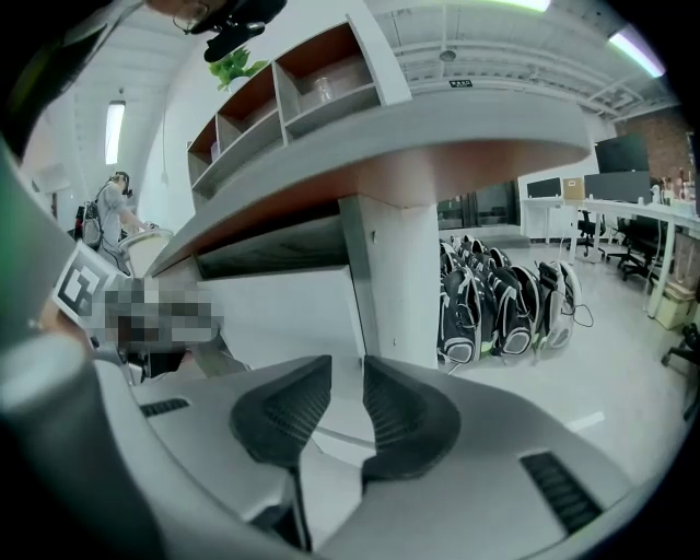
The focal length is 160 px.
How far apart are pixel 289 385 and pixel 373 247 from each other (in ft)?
0.278

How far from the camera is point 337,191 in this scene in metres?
0.064

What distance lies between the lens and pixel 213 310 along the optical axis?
0.147 meters

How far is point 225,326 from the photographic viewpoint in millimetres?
147

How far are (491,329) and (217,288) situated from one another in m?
0.886

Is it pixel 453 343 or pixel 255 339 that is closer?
pixel 255 339

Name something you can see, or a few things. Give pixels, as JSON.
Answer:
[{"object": "white desk leg", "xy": [399, 273]}]

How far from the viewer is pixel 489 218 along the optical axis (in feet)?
7.679

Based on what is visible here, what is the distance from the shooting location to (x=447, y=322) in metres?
0.611

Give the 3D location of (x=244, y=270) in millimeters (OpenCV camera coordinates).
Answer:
(-107, -6, 153)

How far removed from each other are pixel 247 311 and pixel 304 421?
0.096 meters

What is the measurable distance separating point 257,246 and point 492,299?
0.829 metres

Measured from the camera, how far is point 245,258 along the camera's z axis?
0.459 ft

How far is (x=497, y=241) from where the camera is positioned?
223.0cm

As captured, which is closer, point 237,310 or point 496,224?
point 237,310

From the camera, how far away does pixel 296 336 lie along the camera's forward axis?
0.115 m

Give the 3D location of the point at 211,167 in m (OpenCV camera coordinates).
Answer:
(-0.533, -0.422, 0.461)

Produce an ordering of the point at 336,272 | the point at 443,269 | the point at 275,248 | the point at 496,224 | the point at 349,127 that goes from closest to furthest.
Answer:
the point at 349,127 → the point at 336,272 → the point at 275,248 → the point at 443,269 → the point at 496,224
